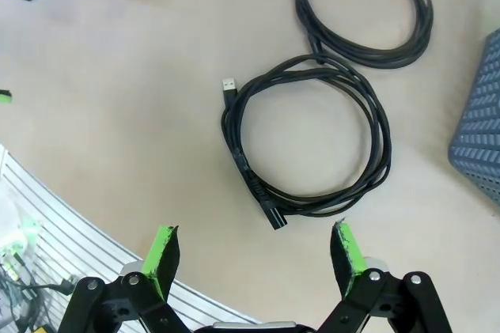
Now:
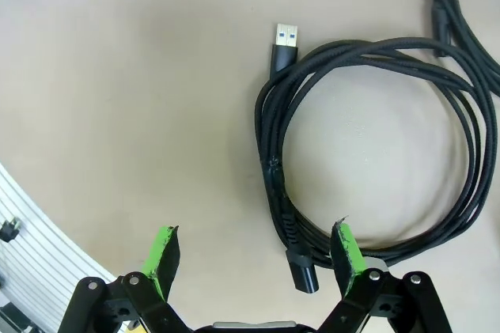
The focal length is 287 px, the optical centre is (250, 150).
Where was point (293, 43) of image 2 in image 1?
[233, 87]
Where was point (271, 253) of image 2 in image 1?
[258, 217]
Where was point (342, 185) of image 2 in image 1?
[287, 158]
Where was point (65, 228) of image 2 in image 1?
[121, 239]
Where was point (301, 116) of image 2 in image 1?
[249, 124]
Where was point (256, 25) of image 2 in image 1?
[213, 82]
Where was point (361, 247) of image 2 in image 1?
[318, 200]
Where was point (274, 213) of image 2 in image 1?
[247, 182]
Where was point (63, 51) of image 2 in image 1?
[109, 120]
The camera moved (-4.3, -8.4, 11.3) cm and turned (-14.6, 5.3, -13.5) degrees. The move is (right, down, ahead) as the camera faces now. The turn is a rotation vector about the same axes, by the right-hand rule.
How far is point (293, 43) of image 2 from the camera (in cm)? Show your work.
In image 1: (233, 87)
Lens distortion: too large to triangulate
Depth ≈ 15.5 cm
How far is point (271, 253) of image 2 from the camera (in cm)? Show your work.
In image 1: (258, 217)
Lens distortion: small
Without the rotation = (258, 217) rotated by (14.6, -5.3, 13.5) degrees = (225, 140)
Shift in y = 140 - 253 = -113 px
Pixels from centre = 140 - 150 = -10 px
Depth = (focal length × move down - pixels from centre × move ahead) / shift = (287 × (-8.4) - (-10) × 11.3) / (-113) = (-2410.8 - (-113)) / (-113) = -2297.8 / (-113) = 20.3 cm
